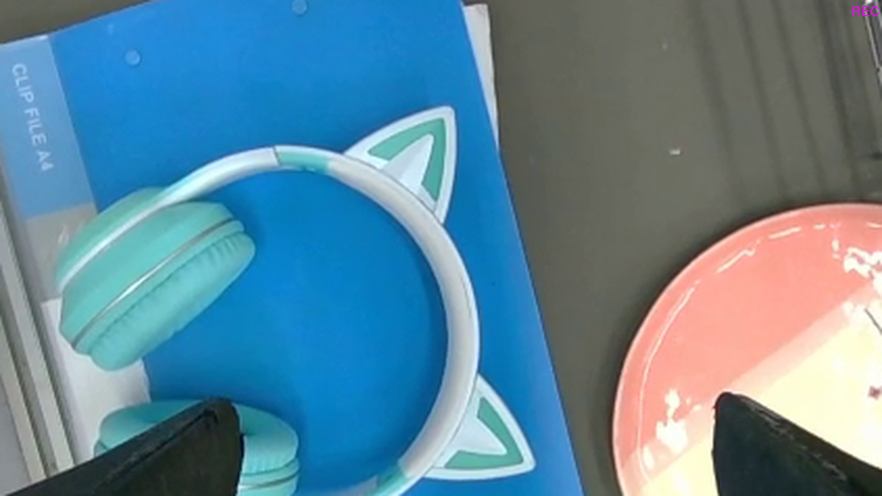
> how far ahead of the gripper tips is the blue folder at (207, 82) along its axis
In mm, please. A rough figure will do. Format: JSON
{"value_mm": 256}
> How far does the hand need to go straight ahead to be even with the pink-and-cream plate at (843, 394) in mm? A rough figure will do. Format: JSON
{"value_mm": 136}
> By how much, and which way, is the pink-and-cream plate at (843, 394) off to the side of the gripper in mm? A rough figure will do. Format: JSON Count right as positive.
{"right_mm": 175}
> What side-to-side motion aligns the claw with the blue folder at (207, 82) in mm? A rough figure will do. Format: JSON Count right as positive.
{"right_mm": -129}
